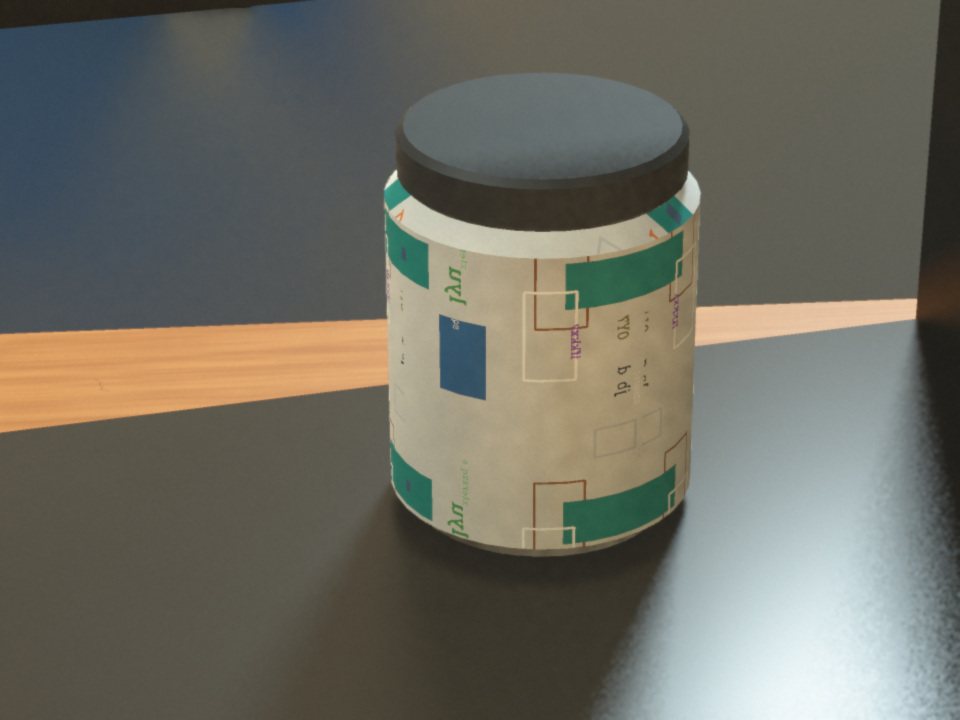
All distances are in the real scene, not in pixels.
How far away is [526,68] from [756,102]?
28.9 centimetres

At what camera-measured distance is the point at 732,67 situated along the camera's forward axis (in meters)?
3.201

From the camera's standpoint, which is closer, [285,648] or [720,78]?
[285,648]

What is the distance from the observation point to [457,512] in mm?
734

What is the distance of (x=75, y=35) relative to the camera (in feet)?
10.858

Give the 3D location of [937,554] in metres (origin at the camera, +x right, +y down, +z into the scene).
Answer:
(0.127, 0.054, 0.739)

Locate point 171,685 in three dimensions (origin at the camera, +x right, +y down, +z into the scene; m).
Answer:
(-0.079, 0.084, 0.684)

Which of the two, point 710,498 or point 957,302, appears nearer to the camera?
point 710,498

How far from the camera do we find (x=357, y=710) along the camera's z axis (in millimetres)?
674

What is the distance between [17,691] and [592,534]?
0.529 feet

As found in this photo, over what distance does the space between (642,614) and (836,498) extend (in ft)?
0.278

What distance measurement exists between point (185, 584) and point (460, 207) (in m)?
0.130

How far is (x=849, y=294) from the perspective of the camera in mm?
2647

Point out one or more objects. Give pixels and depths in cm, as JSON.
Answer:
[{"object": "jar", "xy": [541, 311], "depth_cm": 69.7}]

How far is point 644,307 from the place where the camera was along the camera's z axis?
2.319ft

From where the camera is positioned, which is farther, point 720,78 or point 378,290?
point 720,78

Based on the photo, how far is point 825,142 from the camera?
9.819ft

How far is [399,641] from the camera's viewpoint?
2.302 feet
